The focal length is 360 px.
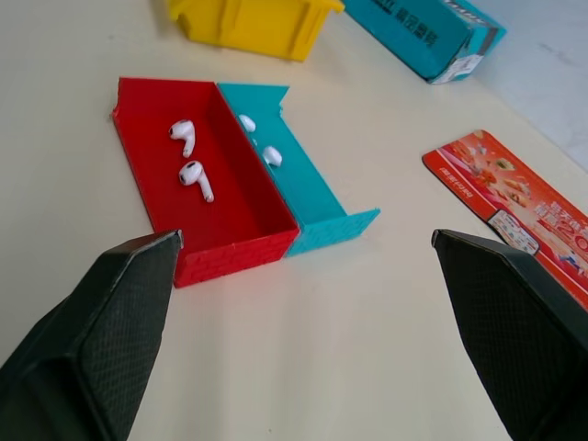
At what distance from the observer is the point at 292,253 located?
25.3 cm

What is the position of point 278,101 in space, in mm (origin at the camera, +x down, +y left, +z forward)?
(-109, 10, 336)

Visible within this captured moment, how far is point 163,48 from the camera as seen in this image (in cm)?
35.8

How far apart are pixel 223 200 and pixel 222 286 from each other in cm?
6.8

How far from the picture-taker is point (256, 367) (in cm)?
20.0

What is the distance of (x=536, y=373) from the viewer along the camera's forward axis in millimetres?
62

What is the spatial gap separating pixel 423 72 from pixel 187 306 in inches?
21.57

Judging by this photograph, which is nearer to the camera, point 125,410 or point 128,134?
point 125,410

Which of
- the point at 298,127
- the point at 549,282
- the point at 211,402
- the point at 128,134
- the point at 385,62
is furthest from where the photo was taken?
the point at 385,62

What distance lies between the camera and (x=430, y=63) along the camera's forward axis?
57.2 centimetres

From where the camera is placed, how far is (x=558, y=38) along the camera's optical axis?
24.34 inches

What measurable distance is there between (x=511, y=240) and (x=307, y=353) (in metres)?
0.292

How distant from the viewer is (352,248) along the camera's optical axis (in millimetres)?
286

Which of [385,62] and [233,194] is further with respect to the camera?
[385,62]

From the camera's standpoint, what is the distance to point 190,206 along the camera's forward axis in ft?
0.813

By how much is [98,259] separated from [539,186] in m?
0.588

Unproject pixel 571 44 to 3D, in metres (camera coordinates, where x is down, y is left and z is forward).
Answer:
(-0.296, -0.478, 0.609)

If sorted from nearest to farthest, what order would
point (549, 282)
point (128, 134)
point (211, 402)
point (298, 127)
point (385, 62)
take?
point (549, 282)
point (211, 402)
point (128, 134)
point (298, 127)
point (385, 62)

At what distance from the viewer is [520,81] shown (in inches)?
26.45

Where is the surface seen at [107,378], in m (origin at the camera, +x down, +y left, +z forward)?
(0.027, 0.031, 0.061)

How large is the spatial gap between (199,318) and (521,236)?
37.1cm

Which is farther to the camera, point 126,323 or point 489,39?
point 489,39

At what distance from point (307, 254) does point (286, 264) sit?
0.067 feet
